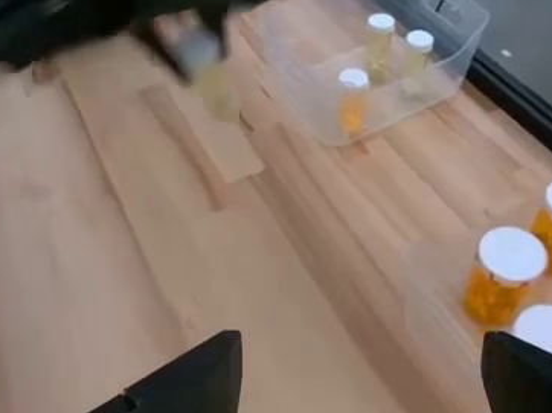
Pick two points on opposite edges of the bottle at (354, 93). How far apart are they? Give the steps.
True size ~ 6.4 cm
Endpoints: (354, 69), (354, 136)
Size in the image = 136 - 69 = 67 px
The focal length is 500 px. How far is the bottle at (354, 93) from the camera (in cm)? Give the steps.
Distance from the camera = focal length * true size / size in the image = 500 * 6.4 / 67 = 47.8 cm
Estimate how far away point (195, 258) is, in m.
0.42
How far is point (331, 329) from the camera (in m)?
0.38
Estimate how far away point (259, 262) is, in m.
0.41
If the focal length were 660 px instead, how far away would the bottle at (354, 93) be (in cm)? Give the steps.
Distance from the camera = focal length * true size / size in the image = 660 * 6.4 / 67 = 63.0 cm
